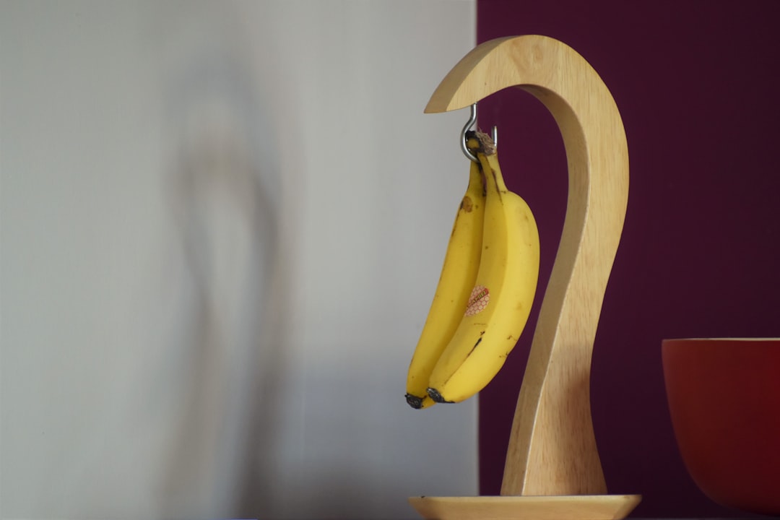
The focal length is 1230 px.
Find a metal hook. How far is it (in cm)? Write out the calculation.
Pixel: (466, 129)
Opposite edges: (471, 159), (476, 104)
Span in pixels = sqrt((476 - 471)^2 + (159 - 104)^2) = 55 px
True span ≈ 3.8 cm
Distance = focal length * true span / span in pixels = 1230 * 3.8 / 55 = 85.0 cm
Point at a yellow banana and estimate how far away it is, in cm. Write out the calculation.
Pixel: (451, 288)
Opposite edges: (416, 408), (477, 141)
Span in pixels = sqrt((477 - 416)^2 + (408 - 141)^2) = 274 px
True span ≈ 19.0 cm
Distance = focal length * true span / span in pixels = 1230 * 19.0 / 274 = 85.3 cm
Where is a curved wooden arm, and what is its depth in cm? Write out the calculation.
Pixel: (578, 257)
Opposite edges: (549, 39), (568, 494)
Span in pixels = sqrt((568 - 549)^2 + (494 - 39)^2) = 455 px
True span ≈ 31.3 cm
Distance = focal length * true span / span in pixels = 1230 * 31.3 / 455 = 84.6 cm
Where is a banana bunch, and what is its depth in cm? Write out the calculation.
Pixel: (477, 288)
Opposite edges: (448, 401), (488, 136)
Span in pixels = sqrt((488 - 448)^2 + (401 - 136)^2) = 268 px
True span ≈ 17.8 cm
Distance = focal length * true span / span in pixels = 1230 * 17.8 / 268 = 81.7 cm
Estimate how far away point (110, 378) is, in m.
0.807
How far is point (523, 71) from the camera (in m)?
0.818
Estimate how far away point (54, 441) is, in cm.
76.3
